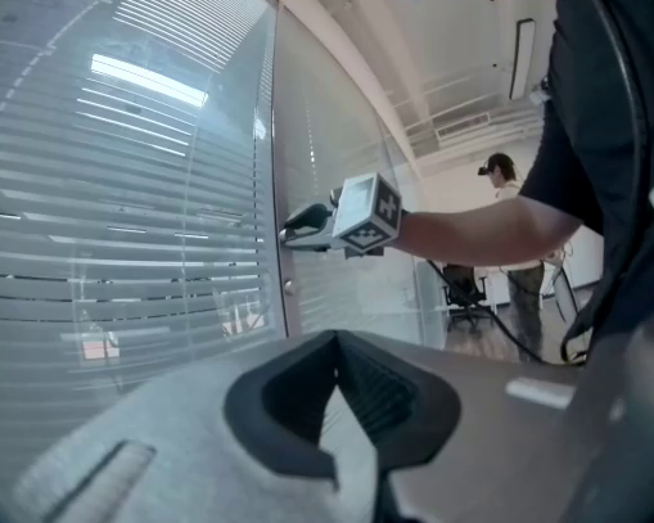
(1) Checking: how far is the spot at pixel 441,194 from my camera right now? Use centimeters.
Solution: Approx. 290.1 cm.
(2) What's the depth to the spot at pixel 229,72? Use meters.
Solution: Approx. 0.287 m.
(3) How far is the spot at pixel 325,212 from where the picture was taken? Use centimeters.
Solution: Approx. 30.9 cm.
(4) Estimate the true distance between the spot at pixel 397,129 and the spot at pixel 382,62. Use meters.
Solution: Approx. 0.873 m.
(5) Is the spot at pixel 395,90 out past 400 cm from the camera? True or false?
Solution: False.
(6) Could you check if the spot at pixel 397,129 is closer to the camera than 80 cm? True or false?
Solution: False.
